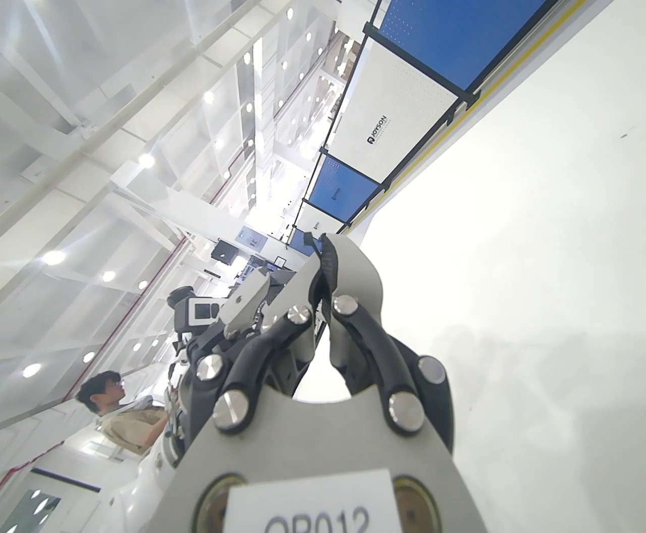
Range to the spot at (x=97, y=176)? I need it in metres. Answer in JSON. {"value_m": 4.22}
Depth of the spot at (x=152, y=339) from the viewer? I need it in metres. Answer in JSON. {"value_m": 7.56}
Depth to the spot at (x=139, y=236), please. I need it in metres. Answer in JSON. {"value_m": 6.33}
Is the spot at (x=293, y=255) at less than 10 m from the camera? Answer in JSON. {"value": true}
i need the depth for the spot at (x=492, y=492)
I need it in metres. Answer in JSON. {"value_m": 0.14}
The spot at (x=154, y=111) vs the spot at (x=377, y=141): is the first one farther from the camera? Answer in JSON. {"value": true}
